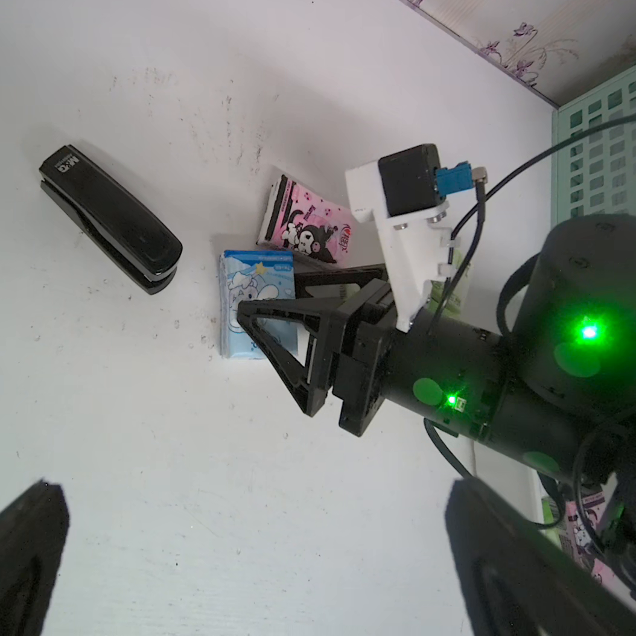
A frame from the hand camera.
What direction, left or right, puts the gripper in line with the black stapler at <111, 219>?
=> Left.
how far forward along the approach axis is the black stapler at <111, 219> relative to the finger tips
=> 17.8 cm in the pointing direction.
